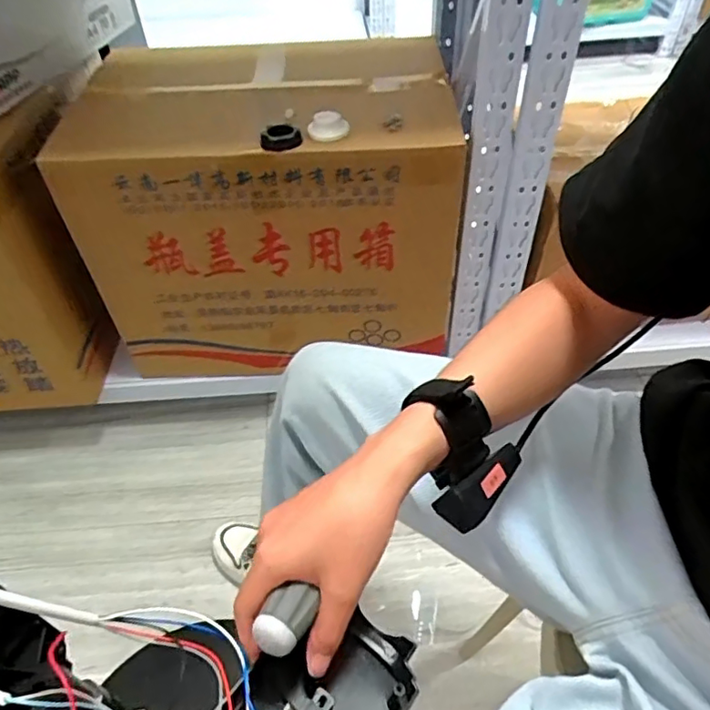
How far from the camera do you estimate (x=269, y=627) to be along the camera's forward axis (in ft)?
1.076

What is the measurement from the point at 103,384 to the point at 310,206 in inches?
23.04

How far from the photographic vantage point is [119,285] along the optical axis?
971 millimetres

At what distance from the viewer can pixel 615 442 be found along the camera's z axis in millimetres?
476

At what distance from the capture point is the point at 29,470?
3.922 ft

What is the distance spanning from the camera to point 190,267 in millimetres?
928

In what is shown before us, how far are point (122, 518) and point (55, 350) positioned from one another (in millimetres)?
340

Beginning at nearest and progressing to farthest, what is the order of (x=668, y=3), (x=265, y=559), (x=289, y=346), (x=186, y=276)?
(x=265, y=559), (x=186, y=276), (x=289, y=346), (x=668, y=3)

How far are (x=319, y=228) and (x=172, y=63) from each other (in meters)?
0.474

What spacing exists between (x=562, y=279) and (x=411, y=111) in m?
0.502

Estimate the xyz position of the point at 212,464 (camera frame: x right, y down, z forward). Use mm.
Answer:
(-287, 221, 1157)

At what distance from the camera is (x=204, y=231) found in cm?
87.3

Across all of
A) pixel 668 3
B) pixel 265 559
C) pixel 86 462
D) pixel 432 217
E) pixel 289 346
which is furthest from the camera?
pixel 668 3

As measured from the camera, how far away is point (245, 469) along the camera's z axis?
3.735ft

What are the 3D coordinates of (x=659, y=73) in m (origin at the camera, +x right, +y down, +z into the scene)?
(1.114, -1.030, 2.101)

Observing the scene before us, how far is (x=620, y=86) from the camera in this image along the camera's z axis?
204.0cm

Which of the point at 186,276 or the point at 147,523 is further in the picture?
the point at 147,523

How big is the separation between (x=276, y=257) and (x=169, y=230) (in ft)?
0.542

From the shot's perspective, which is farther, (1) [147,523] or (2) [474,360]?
(1) [147,523]

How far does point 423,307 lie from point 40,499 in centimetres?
84.3

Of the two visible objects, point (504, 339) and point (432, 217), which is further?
point (432, 217)

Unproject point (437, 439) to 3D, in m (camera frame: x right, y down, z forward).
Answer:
(0.052, 0.053, 0.363)

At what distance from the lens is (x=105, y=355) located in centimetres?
107.3
